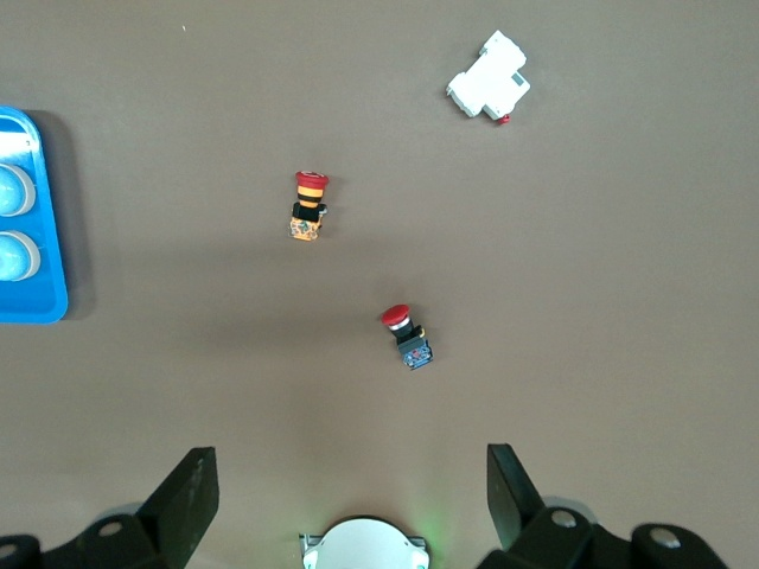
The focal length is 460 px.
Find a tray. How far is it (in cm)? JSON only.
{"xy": [34, 311], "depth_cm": 59.3}
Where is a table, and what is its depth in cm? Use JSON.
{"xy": [344, 468], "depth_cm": 66.1}
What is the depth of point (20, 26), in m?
0.522
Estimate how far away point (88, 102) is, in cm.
54.0
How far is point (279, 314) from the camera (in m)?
0.601
